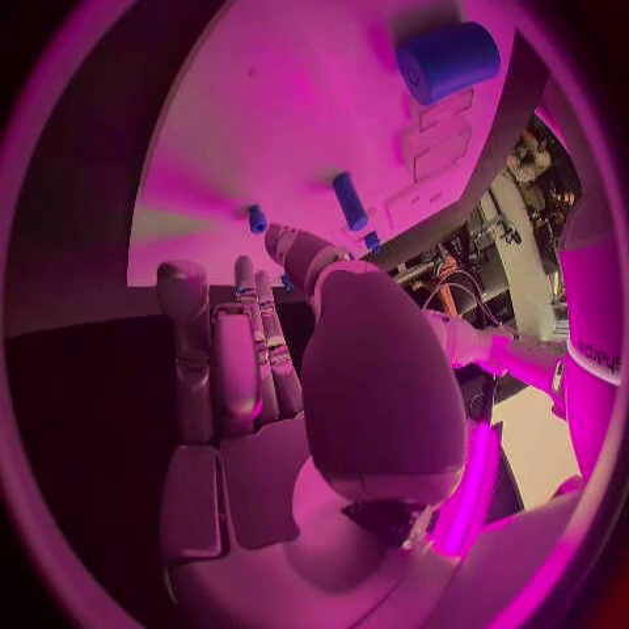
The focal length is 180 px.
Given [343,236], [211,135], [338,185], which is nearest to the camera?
[211,135]

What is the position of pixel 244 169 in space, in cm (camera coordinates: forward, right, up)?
(10.2, -4.6, 7.9)

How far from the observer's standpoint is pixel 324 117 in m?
0.087

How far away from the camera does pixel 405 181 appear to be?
0.173 metres

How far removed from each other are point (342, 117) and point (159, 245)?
0.542ft

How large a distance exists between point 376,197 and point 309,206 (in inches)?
3.46

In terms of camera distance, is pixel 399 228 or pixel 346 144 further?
pixel 399 228

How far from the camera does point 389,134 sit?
0.359ft

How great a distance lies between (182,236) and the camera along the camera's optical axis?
12.4 centimetres

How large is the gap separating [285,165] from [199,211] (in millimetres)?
71

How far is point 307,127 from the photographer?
9.1 centimetres

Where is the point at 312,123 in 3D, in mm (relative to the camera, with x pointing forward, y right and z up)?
(90, 1, 99)

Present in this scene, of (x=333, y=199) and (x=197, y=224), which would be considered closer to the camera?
(x=197, y=224)

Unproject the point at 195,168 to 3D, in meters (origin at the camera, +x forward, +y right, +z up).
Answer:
(0.082, -0.071, 0.072)

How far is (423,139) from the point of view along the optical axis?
104mm

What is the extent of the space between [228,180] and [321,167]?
7.4cm

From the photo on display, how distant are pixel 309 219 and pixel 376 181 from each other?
82mm

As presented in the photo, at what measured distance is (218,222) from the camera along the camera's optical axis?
13.3 centimetres

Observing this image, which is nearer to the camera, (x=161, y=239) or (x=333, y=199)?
(x=161, y=239)

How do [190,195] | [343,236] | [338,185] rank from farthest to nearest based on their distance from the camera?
[343,236] → [338,185] → [190,195]

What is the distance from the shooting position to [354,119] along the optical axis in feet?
0.308

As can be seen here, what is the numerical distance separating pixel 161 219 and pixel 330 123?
133 mm

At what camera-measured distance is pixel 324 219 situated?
0.199m
